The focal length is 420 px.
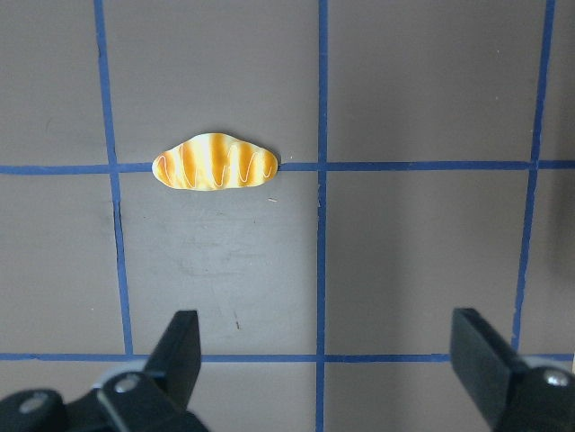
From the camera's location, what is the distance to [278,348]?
1.705ft

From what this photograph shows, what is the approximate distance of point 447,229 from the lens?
48.7 centimetres

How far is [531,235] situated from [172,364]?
1.589ft

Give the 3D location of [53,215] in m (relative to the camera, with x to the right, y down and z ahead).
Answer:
(-0.281, 0.001, 0.488)

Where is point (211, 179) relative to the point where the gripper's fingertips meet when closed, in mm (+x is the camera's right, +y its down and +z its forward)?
(-102, -76, 296)

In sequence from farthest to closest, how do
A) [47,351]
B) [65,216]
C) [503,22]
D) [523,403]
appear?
[47,351], [65,216], [503,22], [523,403]

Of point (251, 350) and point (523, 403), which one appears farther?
point (251, 350)

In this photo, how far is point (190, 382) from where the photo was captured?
0.427 ft

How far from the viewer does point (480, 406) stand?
12.2 cm

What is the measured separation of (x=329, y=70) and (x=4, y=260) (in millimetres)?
441

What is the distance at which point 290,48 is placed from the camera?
1.471ft

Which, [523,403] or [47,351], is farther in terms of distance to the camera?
[47,351]

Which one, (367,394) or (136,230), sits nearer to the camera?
(136,230)

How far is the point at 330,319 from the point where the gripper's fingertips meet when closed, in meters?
0.36

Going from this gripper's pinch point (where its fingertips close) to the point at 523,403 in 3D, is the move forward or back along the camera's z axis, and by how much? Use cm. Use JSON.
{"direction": "back", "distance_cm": 7.1}

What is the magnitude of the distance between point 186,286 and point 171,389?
0.41 m

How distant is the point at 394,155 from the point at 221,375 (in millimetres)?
342

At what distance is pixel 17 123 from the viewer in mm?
467

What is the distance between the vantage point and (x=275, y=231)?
490 millimetres

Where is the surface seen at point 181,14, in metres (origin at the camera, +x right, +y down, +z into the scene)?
(-0.120, -0.210, 0.442)

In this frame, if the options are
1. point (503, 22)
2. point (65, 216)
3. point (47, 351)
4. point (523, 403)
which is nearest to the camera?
point (523, 403)

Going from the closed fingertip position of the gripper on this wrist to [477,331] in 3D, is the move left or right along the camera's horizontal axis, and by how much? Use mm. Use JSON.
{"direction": "right", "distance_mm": 43}

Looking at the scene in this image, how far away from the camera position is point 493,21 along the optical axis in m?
0.44

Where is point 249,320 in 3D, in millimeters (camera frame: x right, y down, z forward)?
(-56, 129, 513)

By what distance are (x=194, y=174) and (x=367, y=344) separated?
290 millimetres

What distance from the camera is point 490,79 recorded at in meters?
0.45

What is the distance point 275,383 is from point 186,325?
440 mm
